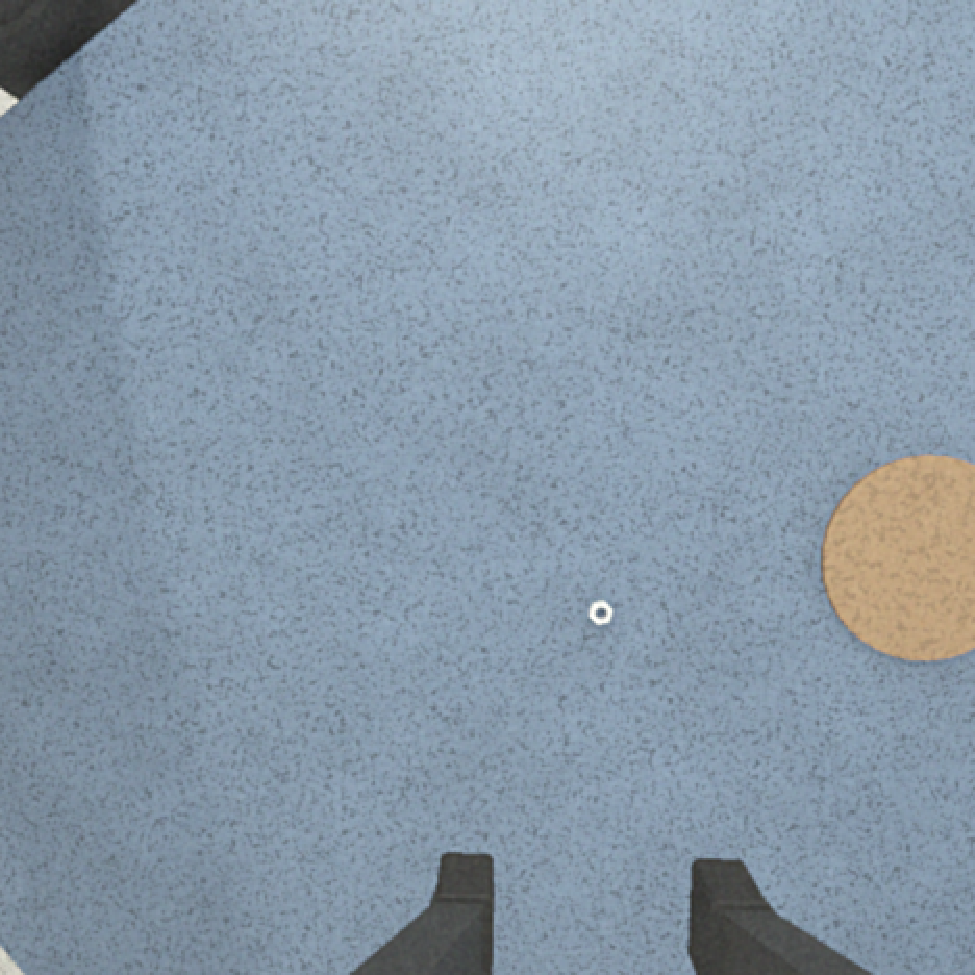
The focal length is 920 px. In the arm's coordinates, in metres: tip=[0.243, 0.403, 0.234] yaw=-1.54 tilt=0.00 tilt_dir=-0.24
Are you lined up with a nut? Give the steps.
Nut: pixel (605, 617)
Spot straight below the gripper: (528, 614)
Error right in the image: about 0.036 m
Error up in the image: about 0.000 m
Image right, in the arm's axes = (cos(yaw), sin(yaw)) = (cos(-1.54), sin(-1.54)) = (0.031, -1.000)
Image up, in the arm's axes = (-sin(yaw), cos(yaw)) = (1.000, 0.031)
Move = error right * image right + error up * image up = 0.036 * (0.031, -1.000) + 0.000 * (1.000, 0.031) = (0.001, -0.036) m
Target = tip + move = (0.243, 0.403) + (0.001, -0.036) = (0.244, 0.367) m
Distance to move = sqrt(0.001^2 + (-0.036)^2) = 0.036 m
Lined up (within 0.02 m)? 0.036 >= 0.02, so no
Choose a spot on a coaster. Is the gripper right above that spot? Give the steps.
Coaster: pixel (926, 557)
Spot straight below the gripper: (528, 614)
Error right in the image: about 0.185 m
Error up in the image: about 0.031 m
Image right, in the arm's axes = (cos(yaw), sin(yaw)) = (cos(-1.54), sin(-1.54)) = (0.031, -1.000)
Image up, in the arm's axes = (-sin(yaw), cos(yaw)) = (1.000, 0.031)
Move = error right * image right + error up * image up = 0.185 * (0.031, -1.000) + 0.031 * (1.000, 0.031) = (0.037, -0.184) m
Target = tip + move = (0.243, 0.403) + (0.037, -0.184) = (0.280, 0.219) m
Distance to move = sqrt(0.037^2 + (-0.184)^2) = 0.188 m
Lined up (within 0.02 m)? 0.188 >= 0.02, so no
